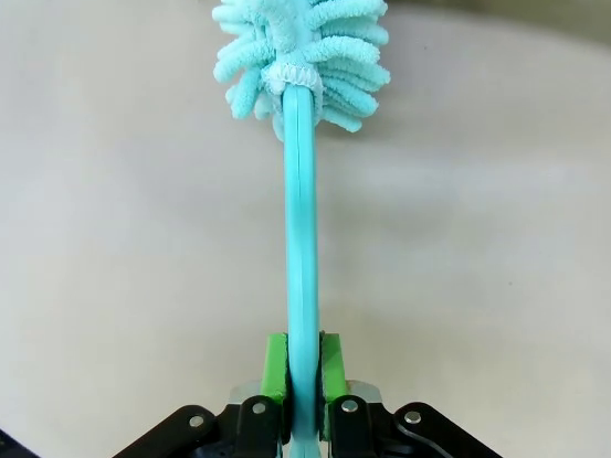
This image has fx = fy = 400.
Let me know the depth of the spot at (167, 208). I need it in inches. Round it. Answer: Approximately 10 in.
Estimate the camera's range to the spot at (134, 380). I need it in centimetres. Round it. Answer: Maybe 26 cm.
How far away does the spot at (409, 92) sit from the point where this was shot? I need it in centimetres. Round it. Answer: The depth is 21 cm.
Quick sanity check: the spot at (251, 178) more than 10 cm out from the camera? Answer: yes
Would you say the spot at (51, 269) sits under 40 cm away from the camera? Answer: yes
